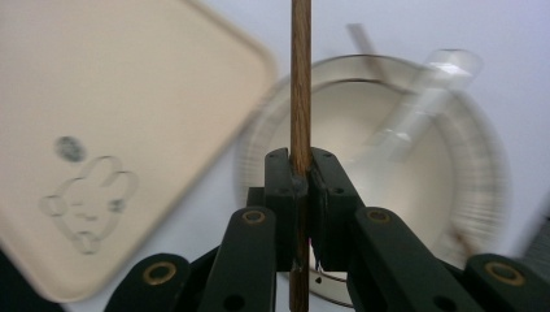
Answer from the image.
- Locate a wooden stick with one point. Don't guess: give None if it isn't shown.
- (298, 78)
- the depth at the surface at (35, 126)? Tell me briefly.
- About 26.8 cm.
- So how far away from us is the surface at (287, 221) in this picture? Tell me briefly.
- Roughly 7.8 cm.
